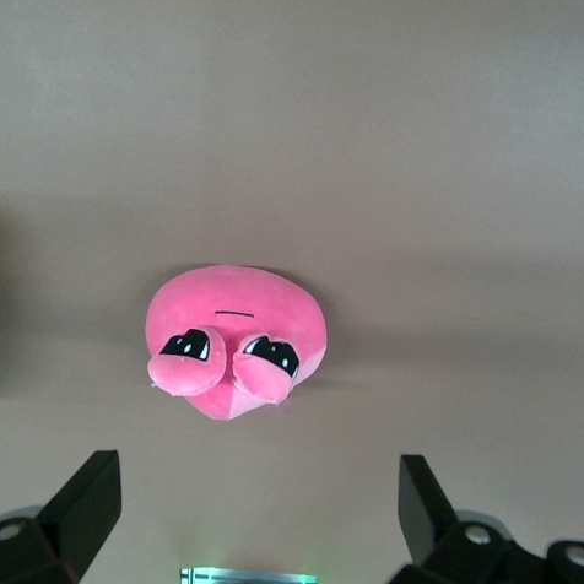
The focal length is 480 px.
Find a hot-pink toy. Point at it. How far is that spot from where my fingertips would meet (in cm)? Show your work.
Where the fingertips would meet: pixel (264, 464), depth ≈ 16.4 cm
Hot-pink toy: pixel (234, 333), depth ≈ 40.5 cm
Forward = object depth − fingertip depth = 40.5 − 16.4 = 24.1 cm
Right of the fingertips ≈ -4.1 cm
Down from the fingertips ≈ -2.4 cm
Total distance = √(forward² + right² + down²) = √(24.1² + (-4.1)² + (-2.4)²) = 24.6 cm
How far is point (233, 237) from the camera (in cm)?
53.0
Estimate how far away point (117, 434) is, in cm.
60.6
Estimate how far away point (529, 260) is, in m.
0.536
